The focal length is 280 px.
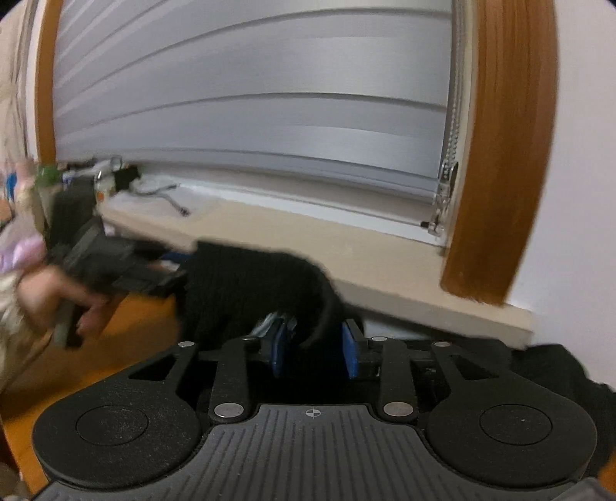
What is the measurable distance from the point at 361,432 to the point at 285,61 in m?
0.41

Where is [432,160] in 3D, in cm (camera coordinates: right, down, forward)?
(13.7, -12.4, 30.5)

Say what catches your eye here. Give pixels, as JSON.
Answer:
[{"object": "black knit garment", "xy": [246, 289]}]

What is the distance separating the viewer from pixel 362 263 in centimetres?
32.0

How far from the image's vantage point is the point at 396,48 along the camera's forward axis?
0.835ft

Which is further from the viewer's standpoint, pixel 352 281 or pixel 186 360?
pixel 352 281

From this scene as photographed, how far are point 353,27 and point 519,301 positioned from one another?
14.89 inches

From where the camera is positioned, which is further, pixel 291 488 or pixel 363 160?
pixel 363 160

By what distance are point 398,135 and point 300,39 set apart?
186mm

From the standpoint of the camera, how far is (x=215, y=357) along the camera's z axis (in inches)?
3.27

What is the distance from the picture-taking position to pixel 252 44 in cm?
31.7

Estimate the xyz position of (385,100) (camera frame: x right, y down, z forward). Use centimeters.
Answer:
(8.3, -19.6, 29.5)

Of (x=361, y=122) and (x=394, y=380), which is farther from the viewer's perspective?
(x=361, y=122)

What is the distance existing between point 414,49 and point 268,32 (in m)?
0.20

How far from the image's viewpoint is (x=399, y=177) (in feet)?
1.11

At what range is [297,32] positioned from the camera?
28.6cm

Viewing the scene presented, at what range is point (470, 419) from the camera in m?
0.05

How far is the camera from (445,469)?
0.04 m
